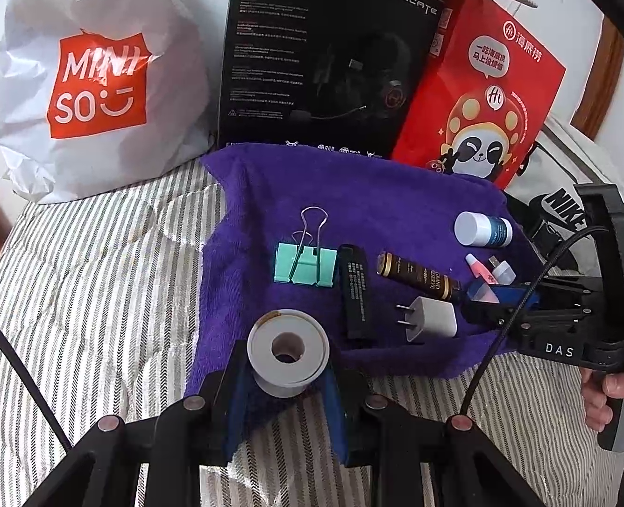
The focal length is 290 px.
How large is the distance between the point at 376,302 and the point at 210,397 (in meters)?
0.149

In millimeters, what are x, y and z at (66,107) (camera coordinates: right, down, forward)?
(-177, -116, 132)

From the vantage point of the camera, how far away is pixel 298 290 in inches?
7.61

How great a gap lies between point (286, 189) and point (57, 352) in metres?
0.231

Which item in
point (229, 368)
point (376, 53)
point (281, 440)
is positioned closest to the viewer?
point (229, 368)

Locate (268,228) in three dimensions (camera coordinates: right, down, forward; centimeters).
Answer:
(-3.4, -2.0, 22.5)

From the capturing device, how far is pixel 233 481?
0.111 meters

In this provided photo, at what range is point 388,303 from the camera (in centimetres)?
20.5

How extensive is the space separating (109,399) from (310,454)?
0.121 meters

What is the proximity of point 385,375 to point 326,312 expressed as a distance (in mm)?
57

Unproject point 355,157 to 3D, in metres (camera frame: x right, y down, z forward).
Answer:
(0.045, -0.097, 0.278)

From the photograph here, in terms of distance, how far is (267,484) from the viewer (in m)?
0.114

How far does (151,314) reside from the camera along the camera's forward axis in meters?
0.163

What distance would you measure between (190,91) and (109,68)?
0.284 ft

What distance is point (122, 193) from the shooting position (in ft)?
0.750

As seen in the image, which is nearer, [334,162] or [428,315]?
[428,315]

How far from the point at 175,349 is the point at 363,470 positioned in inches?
5.29

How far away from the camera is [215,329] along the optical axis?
5.33 inches

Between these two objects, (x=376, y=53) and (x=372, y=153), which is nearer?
(x=376, y=53)

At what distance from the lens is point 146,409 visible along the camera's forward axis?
12.3cm

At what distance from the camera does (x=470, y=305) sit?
204 mm

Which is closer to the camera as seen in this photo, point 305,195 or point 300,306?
point 300,306

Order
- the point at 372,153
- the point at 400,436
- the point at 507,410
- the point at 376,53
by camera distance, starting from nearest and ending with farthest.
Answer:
the point at 400,436, the point at 507,410, the point at 376,53, the point at 372,153
